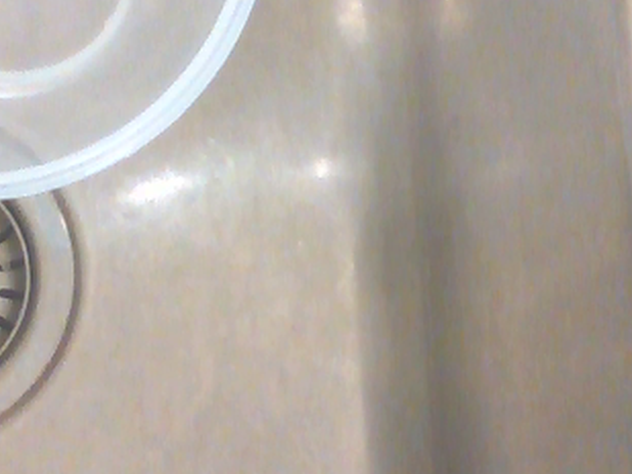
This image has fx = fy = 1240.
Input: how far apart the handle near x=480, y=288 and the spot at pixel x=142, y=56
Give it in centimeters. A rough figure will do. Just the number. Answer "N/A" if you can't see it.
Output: N/A
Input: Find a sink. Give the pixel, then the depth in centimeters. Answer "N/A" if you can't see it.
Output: x=391, y=360, 38 centimetres
